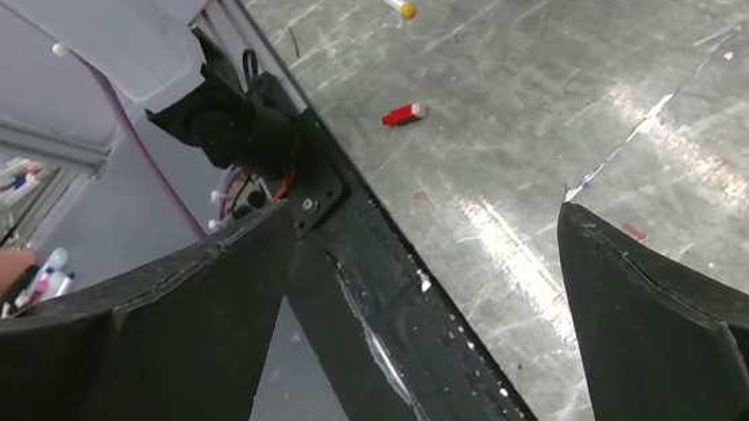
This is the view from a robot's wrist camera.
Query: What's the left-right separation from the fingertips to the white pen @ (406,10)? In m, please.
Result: left 0.031 meters
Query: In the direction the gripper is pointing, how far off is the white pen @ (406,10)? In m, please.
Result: roughly 0.341 meters
